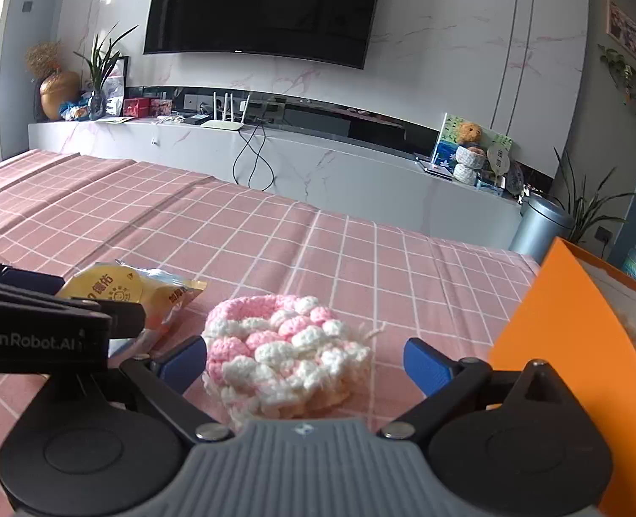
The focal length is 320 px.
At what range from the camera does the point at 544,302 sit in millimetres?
171

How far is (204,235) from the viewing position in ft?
1.026

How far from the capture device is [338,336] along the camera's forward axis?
0.550 ft

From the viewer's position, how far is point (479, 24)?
105.1 centimetres

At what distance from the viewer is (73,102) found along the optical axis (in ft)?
4.664

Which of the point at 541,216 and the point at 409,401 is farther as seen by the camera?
the point at 541,216

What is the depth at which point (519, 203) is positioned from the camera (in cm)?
127.7

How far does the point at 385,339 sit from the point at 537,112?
164.8cm

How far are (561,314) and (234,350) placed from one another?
0.190 metres

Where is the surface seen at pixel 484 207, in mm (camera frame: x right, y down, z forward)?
(751, -233, 1274)

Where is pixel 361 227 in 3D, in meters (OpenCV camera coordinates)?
(0.054, -0.039, 0.396)

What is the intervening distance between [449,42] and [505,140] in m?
0.552

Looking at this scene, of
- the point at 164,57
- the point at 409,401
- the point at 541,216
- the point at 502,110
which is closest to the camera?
the point at 409,401

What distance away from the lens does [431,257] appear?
0.362 meters

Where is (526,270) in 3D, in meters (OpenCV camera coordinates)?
(0.303, 0.016, 0.388)

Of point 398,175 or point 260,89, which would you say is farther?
point 260,89

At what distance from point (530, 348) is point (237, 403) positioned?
18.2 cm

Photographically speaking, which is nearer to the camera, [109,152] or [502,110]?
[502,110]

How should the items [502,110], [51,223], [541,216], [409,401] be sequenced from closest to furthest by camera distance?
[409,401] < [51,223] < [541,216] < [502,110]

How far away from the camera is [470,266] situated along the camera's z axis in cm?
36.2

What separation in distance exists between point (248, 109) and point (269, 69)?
232mm

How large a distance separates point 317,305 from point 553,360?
15.1cm

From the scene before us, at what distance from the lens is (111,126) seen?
4.379 ft
